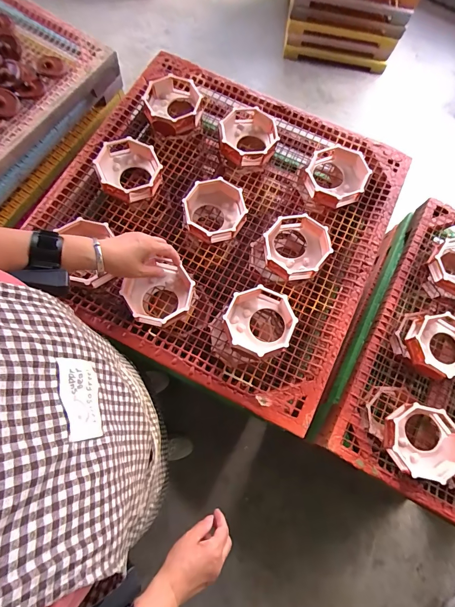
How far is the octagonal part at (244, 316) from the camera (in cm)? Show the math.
Edge pixels: (227, 307), (292, 335)
Real size: about 12.1 cm
Size in pixels = sqrt((292 - 227)^2 + (335 - 307)^2) = 71 px
Focal length: about 310 px
Distance = focal length * real size / size in pixels = 310 * 12.1 / 71 = 52.8 cm
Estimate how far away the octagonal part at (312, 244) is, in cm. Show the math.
Edge pixels: (263, 250), (333, 250)
Real size: about 13.2 cm
Size in pixels = 333 - 263 = 70 px
Distance = focal length * real size / size in pixels = 310 * 13.2 / 70 = 58.5 cm
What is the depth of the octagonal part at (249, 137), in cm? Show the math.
Edge pixels: (219, 138), (280, 138)
Real size: about 13.1 cm
Size in pixels = 280 - 219 = 61 px
Distance = focal length * real size / size in pixels = 310 * 13.1 / 61 = 66.6 cm
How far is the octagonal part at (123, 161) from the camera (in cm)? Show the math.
Edge pixels: (93, 167), (163, 167)
Real size: about 14.0 cm
Size in pixels = 163 - 93 = 70 px
Distance = focal length * real size / size in pixels = 310 * 14.0 / 70 = 62.0 cm
